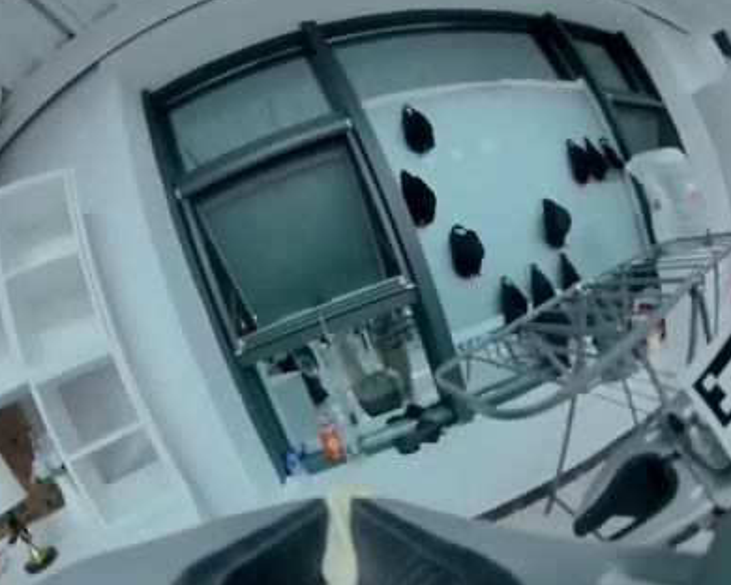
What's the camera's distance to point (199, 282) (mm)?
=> About 1097 mm from the camera.
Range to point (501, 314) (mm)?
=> It's roughly 1359 mm from the lens.
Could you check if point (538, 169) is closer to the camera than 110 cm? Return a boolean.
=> False
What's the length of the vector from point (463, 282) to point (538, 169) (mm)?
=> ~793 mm
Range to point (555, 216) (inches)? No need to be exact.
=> Looks like 52 in.
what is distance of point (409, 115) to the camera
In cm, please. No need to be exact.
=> Its depth is about 133 cm.
